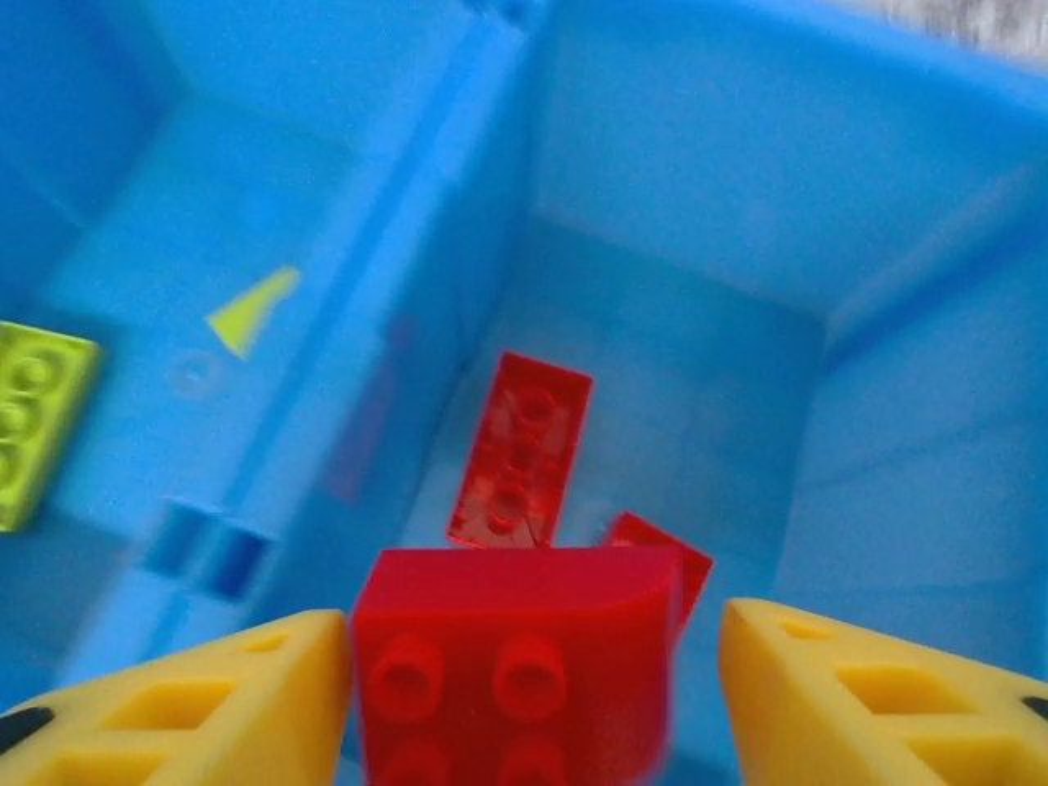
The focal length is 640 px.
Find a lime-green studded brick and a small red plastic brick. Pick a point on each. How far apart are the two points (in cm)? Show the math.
Lime-green studded brick: pixel (45, 367), depth ≈ 20.7 cm
Small red plastic brick: pixel (518, 470), depth ≈ 20.0 cm
Difference across the image ≈ 15.8 cm
Depth difference = 20.7 − 20.0 = 0.7 cm
Straight-line distance = √(difference across the image² + depth difference²) = √(15.8² + 0.7²) = 15.8 cm
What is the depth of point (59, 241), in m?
0.23
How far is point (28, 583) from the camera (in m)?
0.20
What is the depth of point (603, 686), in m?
0.08
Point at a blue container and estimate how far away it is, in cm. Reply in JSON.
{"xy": [762, 213], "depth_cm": 21.4}
